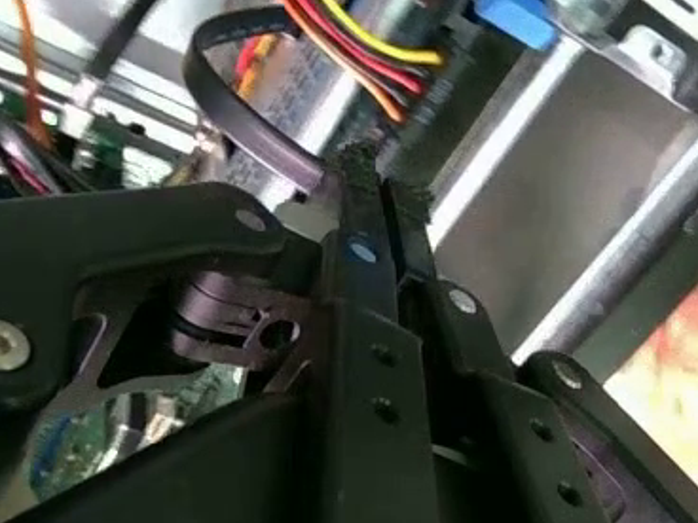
What's the depth to the surface at (x=112, y=440), in mm? Spell it out. Three hundred six millimetres
Between the surface at (x=661, y=419) and the surface at (x=183, y=234), what's closest to the camera? The surface at (x=183, y=234)
Report the depth value at the surface at (x=370, y=19). Use mm. Spell it out. One hundred seventy-seven millimetres
Give the depth of the surface at (x=655, y=131) relative to the camera. Use mm. Spell it out. Two hundred nineteen millimetres
